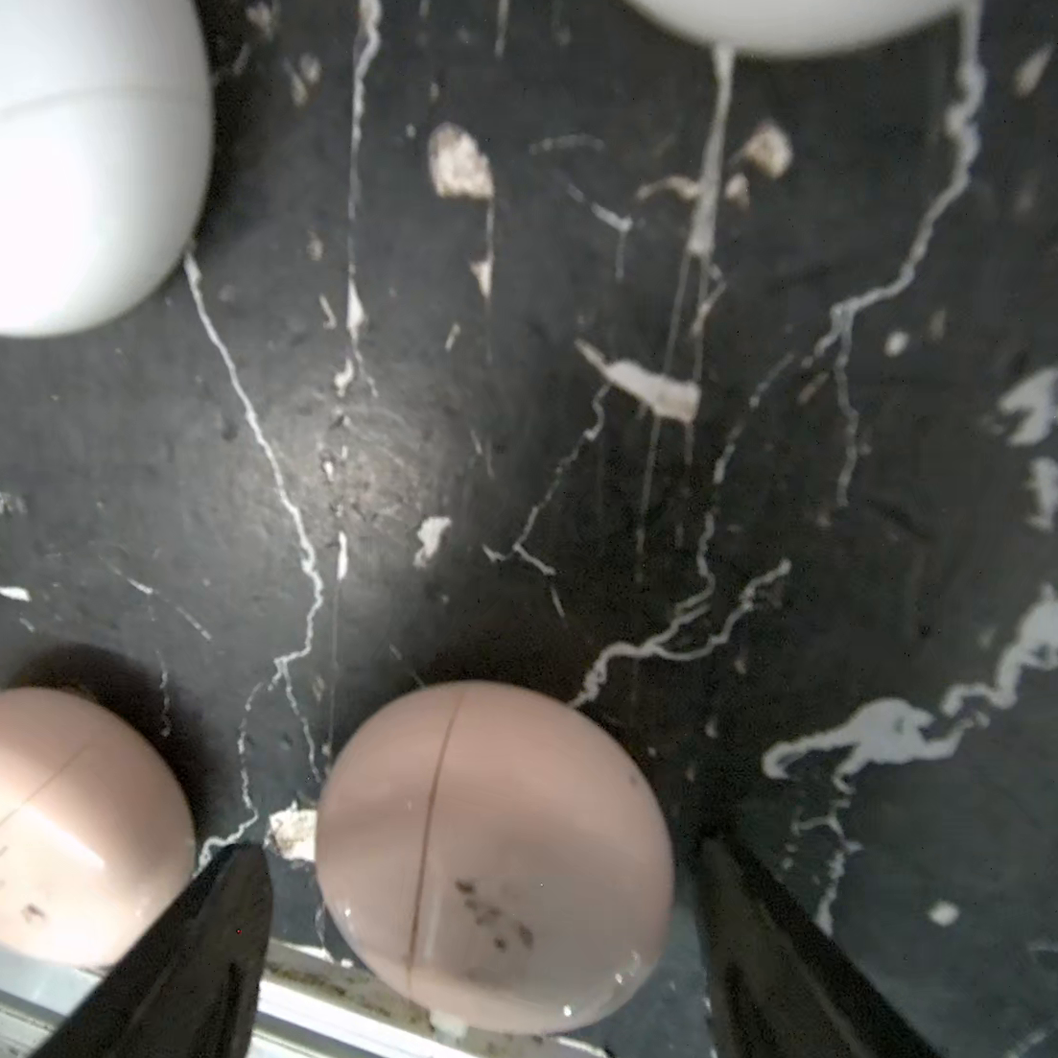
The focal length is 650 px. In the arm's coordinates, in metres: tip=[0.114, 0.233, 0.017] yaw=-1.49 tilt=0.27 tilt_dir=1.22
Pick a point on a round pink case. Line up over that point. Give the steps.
Round pink case: at (494, 857)
Going straight down, the gripper lands at: (488, 873)
Gap right in the image: about 0.004 m
Gap up in the image: about 0.017 m
Image right, in the arm's axes = (cos(yaw), sin(yaw)) = (cos(-1.49), sin(-1.49)) = (0.081, -0.997)
Image up, in the arm's axes = (-sin(yaw), cos(yaw)) = (0.997, 0.081)
Move = gap right * image right + gap up * image up = 0.004 * (0.081, -0.997) + 0.017 * (0.997, 0.081) = (0.017, -0.003) m
Goal = tip + move = (0.114, 0.233) + (0.017, -0.003) = (0.131, 0.230) m
Distance to move = sqrt(0.017^2 + (-0.003)^2) = 0.017 m
Lined up to begin with (within 0.02 m)? 0.017 < 0.02, so yes
